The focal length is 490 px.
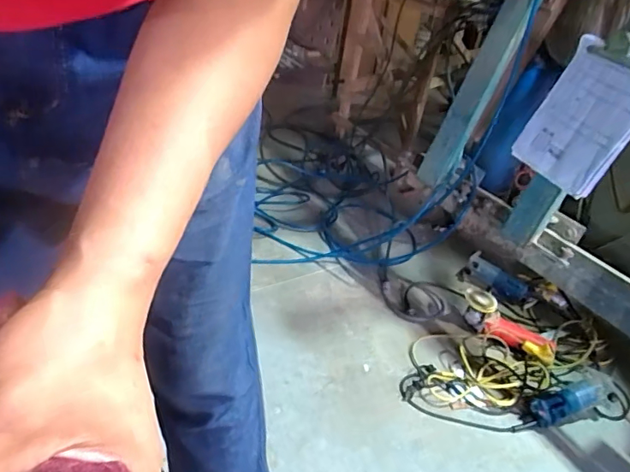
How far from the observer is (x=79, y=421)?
8.03 inches

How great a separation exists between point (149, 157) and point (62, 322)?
0.097 meters

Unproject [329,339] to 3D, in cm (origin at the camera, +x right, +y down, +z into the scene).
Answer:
(4.1, 29.0, 136.4)

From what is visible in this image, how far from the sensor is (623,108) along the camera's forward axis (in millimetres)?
889

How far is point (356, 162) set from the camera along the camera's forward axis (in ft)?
6.834

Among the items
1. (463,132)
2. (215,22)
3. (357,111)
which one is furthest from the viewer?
(357,111)

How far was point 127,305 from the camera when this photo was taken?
0.777 ft

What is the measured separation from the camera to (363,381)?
1.235 m

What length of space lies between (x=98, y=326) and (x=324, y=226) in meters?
1.560

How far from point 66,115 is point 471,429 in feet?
3.516

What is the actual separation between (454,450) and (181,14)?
107.6cm

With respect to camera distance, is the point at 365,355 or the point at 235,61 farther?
the point at 365,355

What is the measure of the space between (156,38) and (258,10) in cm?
6.4

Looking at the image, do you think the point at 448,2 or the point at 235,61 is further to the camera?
the point at 448,2

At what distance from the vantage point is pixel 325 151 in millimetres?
2184

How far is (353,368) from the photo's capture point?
1268 millimetres

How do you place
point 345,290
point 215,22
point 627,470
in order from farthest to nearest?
point 345,290 → point 627,470 → point 215,22

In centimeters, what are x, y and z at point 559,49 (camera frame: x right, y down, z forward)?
(62.1, -47.4, 121.1)

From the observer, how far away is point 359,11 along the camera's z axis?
1952 millimetres

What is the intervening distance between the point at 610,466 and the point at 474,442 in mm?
299

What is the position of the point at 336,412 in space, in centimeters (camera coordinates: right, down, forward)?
(5.3, 41.5, 115.0)

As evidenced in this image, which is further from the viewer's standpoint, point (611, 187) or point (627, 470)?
point (611, 187)

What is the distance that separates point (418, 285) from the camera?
1.564 metres
